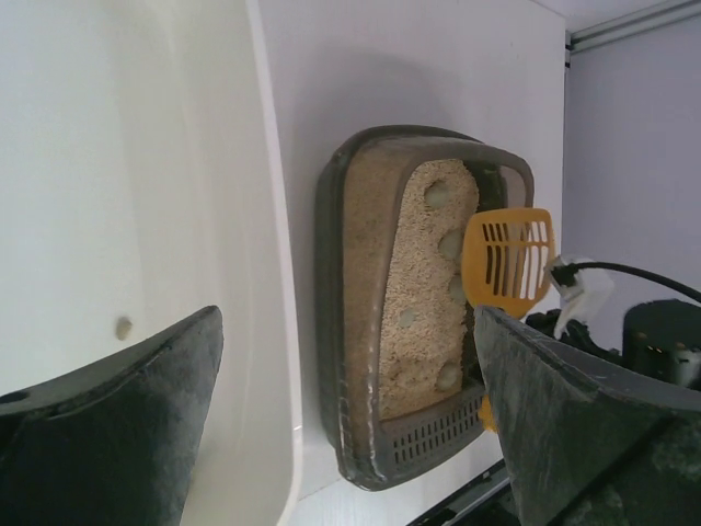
Please report the distance between the lens and the white tub @ (110,166). Tell me briefly. -> About 304 millimetres from the camera.
which one is more distant point (329,297) or point (624,326)
Answer in a sentence. -> It would be point (329,297).
Tell me the distance from the camera to point (469,373). Tell me briefly. -> About 556 millimetres from the camera.
Is the distance from the camera to point (296,438) smaller than the distance from the camera to point (433,173)? True or false? -> true
Estimate how far from the lens point (276,187) is. Tell me briefly. -> Close to 291 millimetres.
